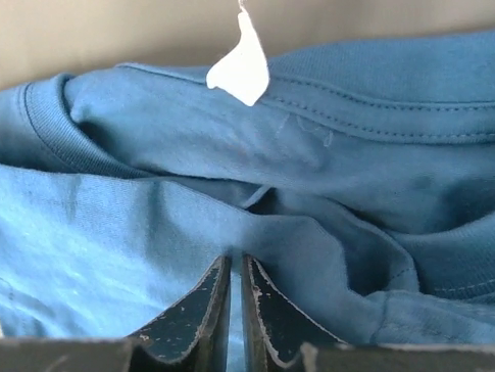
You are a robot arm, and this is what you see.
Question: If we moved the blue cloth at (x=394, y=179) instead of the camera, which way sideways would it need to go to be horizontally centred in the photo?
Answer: Left.

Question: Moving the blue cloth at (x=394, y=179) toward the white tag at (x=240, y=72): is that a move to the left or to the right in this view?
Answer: Left.

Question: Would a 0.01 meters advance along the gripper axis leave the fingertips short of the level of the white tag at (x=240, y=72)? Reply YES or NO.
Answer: YES.

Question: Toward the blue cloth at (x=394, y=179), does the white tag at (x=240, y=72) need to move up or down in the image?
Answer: Down.

